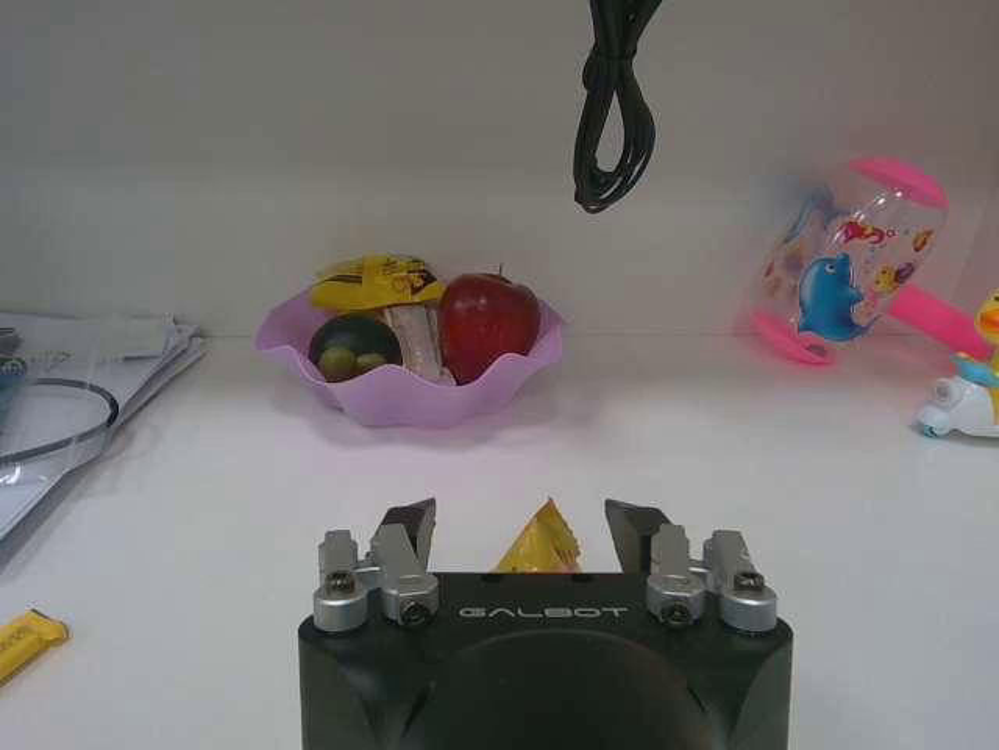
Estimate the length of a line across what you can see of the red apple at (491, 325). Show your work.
Physical size: about 7.3 cm
Edges: (440, 332), (541, 320)
Size in the image = sqrt((541 - 440)^2 + (332 - 320)^2) = 102 px
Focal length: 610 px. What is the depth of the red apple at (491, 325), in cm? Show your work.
Distance = focal length * physical size / size in the image = 610 * 7.3 / 102 = 43.7 cm
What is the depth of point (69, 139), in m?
0.460
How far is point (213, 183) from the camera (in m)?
0.485
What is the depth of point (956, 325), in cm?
53.8
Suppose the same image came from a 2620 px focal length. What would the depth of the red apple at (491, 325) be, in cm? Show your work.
Distance = focal length * physical size / size in the image = 2620 * 7.3 / 102 = 187.5 cm
